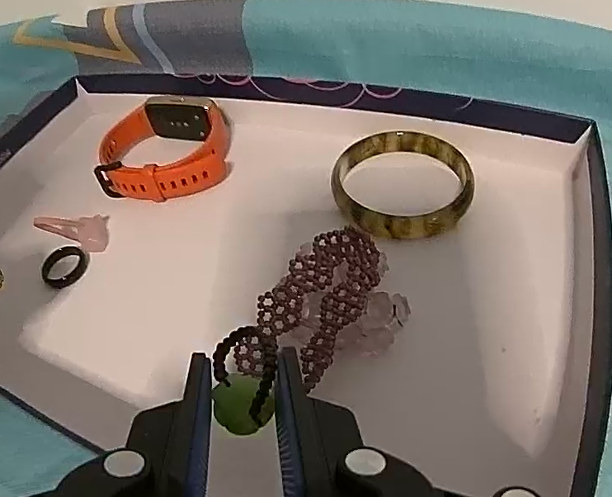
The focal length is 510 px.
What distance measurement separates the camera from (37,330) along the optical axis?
0.19 m

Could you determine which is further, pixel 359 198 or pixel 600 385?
pixel 359 198

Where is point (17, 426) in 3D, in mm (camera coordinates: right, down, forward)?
(-106, 68, 158)

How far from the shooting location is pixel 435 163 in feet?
0.74

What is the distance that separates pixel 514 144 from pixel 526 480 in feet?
0.47

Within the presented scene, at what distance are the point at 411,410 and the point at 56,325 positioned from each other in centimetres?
14.1

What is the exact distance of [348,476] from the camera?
7.6 cm

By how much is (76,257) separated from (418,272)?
147 mm

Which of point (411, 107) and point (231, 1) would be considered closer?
point (411, 107)

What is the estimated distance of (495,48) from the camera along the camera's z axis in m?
0.25

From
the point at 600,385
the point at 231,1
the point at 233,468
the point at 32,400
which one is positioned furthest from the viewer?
the point at 231,1

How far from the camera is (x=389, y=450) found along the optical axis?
0.14 meters

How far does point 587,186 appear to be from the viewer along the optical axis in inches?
7.27

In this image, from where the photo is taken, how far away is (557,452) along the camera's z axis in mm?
130

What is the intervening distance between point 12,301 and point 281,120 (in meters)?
0.16

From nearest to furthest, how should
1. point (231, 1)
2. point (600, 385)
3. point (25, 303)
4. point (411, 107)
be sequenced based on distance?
1. point (600, 385)
2. point (25, 303)
3. point (411, 107)
4. point (231, 1)

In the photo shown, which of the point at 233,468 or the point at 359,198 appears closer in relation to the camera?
the point at 233,468

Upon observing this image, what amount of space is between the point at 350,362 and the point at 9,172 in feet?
0.72

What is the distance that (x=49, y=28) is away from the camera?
1.169 feet

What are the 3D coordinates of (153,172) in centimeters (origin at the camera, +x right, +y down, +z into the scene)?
(-6.8, -3.4, 21.9)

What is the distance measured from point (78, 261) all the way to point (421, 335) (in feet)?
0.48

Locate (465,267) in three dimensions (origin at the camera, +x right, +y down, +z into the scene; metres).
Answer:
(0.061, 0.007, 0.185)

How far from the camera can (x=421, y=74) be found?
0.27m
